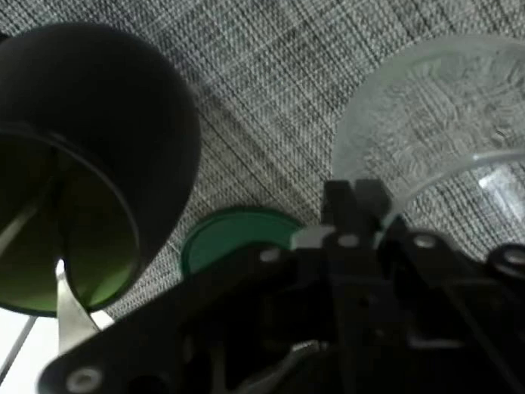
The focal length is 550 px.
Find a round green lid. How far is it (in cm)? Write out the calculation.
Location: (230, 235)
Edge pixels: (181, 250), (292, 217)
Apparent size = sqrt((292 - 181)^2 + (250 - 217)^2) = 116 px
True size: about 7.1 cm
Distance = focal length * true size / apparent size = 550 * 7.1 / 116 = 33.7 cm
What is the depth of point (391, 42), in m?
0.260
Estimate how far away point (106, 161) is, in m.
0.181
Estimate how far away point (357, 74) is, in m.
0.270
